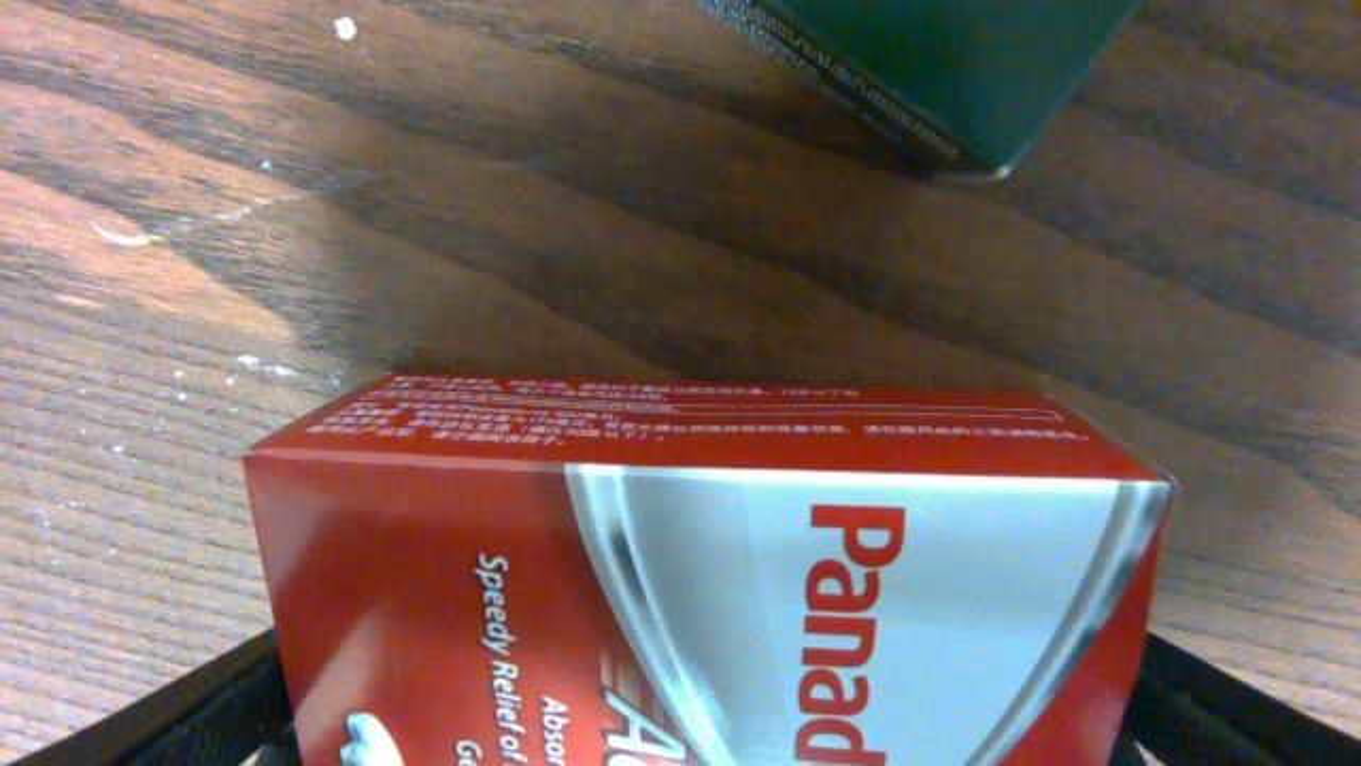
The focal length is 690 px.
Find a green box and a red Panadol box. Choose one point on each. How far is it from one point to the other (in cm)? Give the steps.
Green box: pixel (951, 71), depth ≈ 5.6 cm
Red Panadol box: pixel (607, 573), depth ≈ 6.4 cm
Difference in the image plane ≈ 5.2 cm
Depth difference = 6.4 - 5.6 = 0.8 cm
Distance = √(difference in the image plane² + depth difference²) = √(5.2² + 0.8²) = 5.3 cm
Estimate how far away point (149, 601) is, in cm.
10.9
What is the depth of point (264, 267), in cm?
9.1
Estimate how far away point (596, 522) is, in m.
0.063
